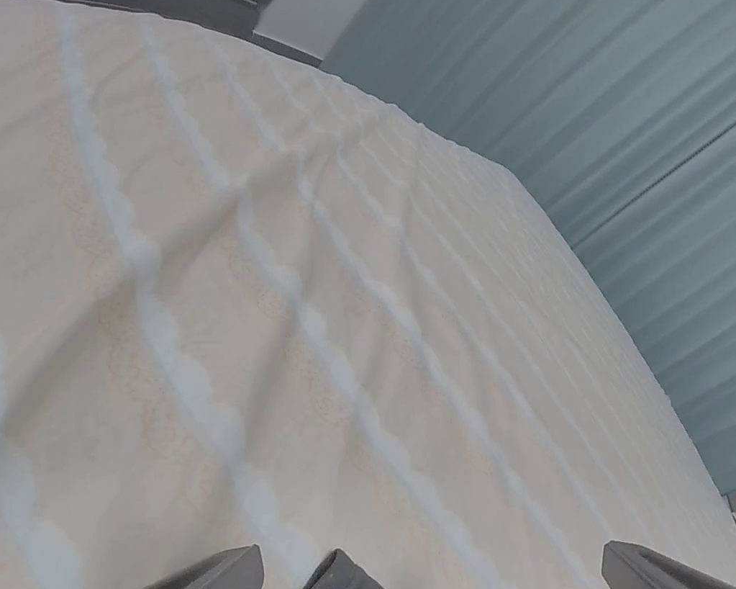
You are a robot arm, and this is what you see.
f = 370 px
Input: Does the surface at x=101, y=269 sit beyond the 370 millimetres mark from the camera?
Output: Nope
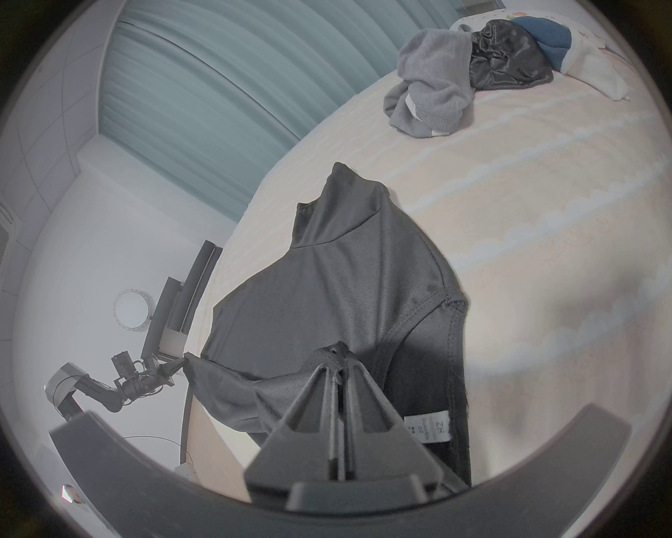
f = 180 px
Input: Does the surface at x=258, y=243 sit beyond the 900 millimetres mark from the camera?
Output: Nope
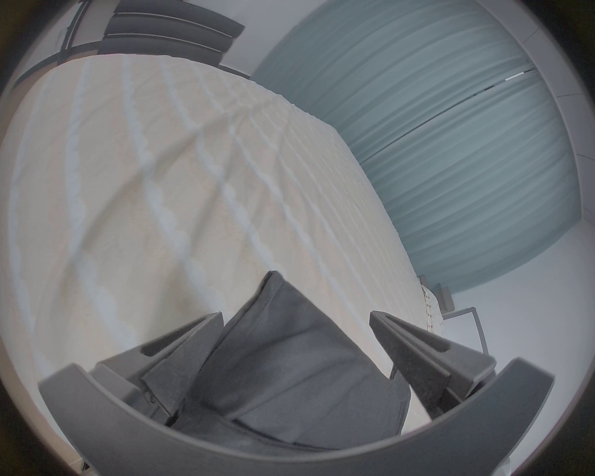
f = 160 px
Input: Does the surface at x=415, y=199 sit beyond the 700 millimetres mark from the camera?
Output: Yep
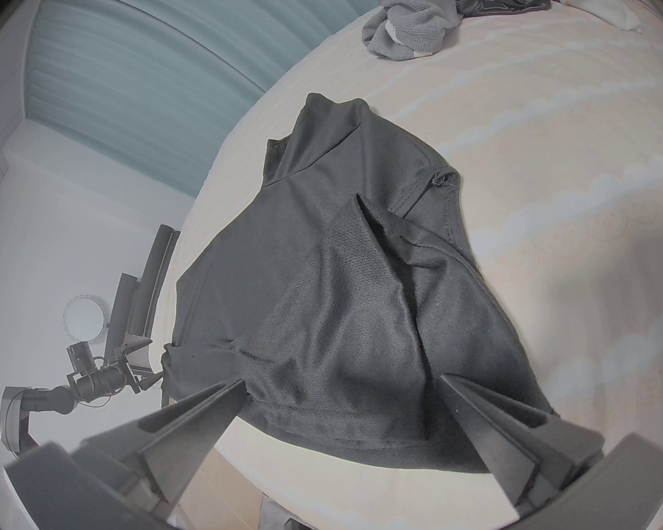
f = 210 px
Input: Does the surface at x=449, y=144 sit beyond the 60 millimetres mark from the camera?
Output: Yep
